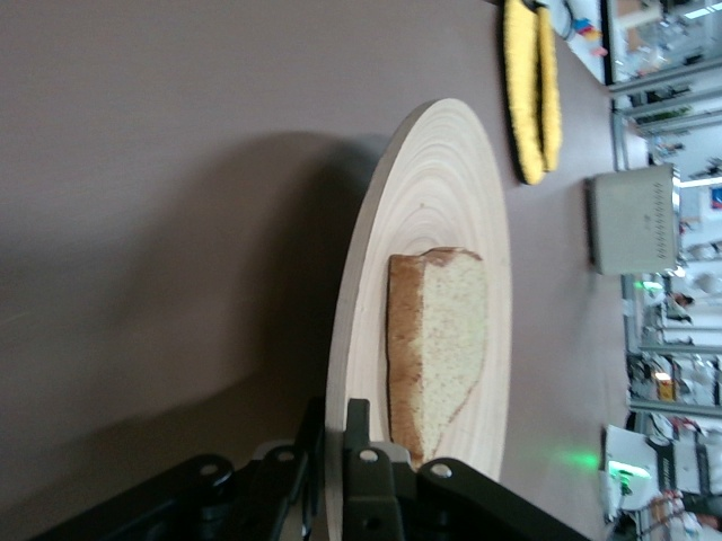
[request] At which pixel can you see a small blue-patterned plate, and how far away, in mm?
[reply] I don't see any small blue-patterned plate in this image.
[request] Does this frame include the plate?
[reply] Yes.
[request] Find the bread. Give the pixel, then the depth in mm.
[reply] (451, 328), 258 mm
